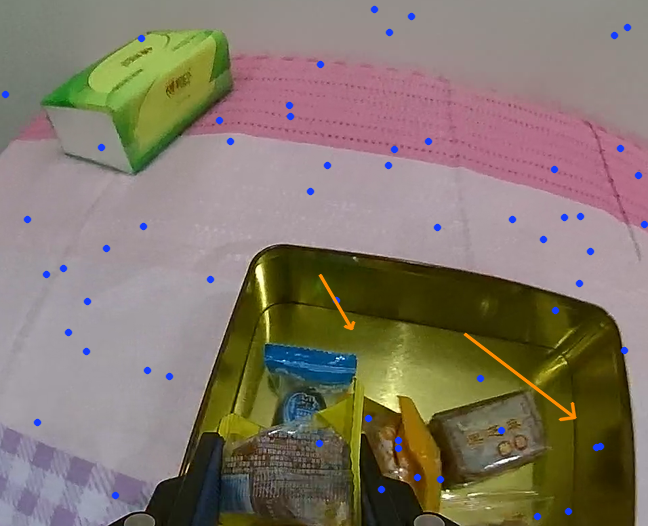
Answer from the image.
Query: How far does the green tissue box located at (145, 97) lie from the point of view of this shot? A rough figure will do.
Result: 27 centimeters
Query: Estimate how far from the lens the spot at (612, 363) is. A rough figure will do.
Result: 16 centimeters
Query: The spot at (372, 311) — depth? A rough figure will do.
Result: 22 centimeters
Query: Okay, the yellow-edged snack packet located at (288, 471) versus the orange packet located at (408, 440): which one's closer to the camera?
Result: the yellow-edged snack packet
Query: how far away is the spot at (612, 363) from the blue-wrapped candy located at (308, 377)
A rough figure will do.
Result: 15 centimeters
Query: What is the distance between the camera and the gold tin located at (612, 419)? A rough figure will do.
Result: 15 centimeters
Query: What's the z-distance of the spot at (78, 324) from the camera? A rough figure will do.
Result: 21 centimeters
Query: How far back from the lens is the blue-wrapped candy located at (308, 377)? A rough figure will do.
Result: 18 centimeters
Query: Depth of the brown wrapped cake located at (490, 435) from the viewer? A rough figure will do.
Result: 16 centimeters
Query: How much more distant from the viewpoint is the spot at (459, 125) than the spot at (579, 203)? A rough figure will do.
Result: 5 centimeters
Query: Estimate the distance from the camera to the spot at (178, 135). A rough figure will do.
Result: 32 centimeters
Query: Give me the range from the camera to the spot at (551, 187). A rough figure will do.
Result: 30 centimeters
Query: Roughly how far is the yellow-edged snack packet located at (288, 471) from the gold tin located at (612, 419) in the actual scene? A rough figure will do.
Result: 16 centimeters
